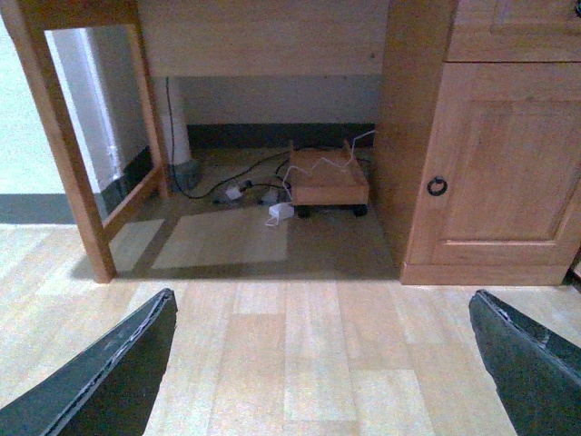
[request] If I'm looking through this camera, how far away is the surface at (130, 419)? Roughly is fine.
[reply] 3 inches
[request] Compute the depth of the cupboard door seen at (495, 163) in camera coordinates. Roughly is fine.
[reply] 30 inches
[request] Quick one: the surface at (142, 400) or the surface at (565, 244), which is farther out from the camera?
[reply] The surface at (565, 244)
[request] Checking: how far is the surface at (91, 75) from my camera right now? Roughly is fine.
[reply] 41 inches
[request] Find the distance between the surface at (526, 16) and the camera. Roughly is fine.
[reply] 25 inches
